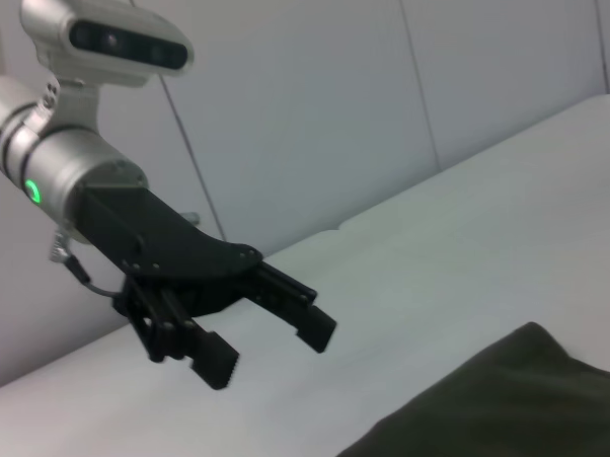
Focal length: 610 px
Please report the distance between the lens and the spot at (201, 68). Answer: Approximately 81.1 cm.
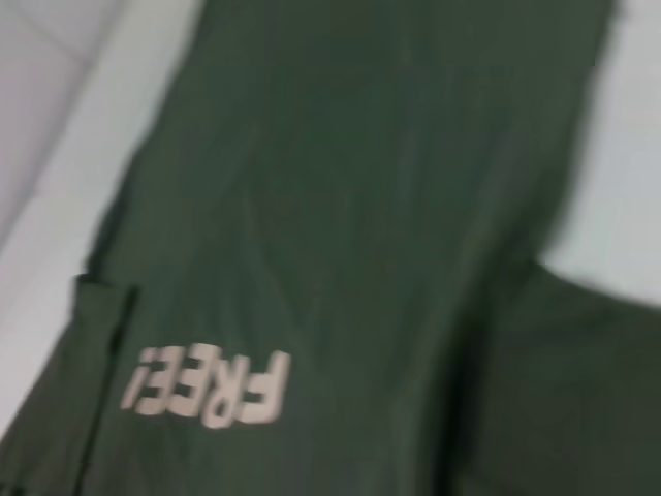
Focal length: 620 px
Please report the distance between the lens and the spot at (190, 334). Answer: Approximately 48.6 cm.
